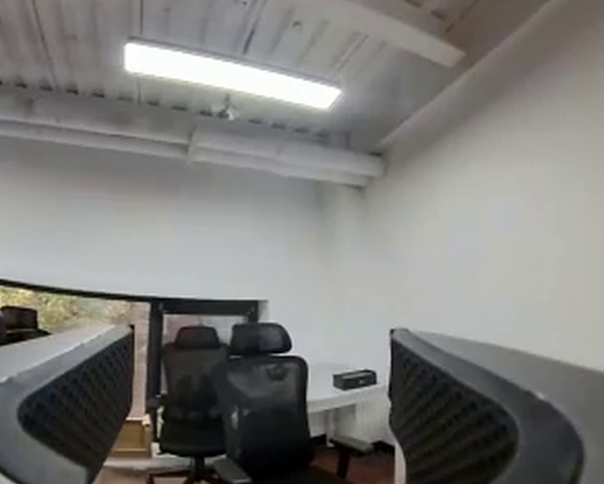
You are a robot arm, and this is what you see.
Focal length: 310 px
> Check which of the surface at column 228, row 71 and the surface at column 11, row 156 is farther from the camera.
The surface at column 11, row 156.
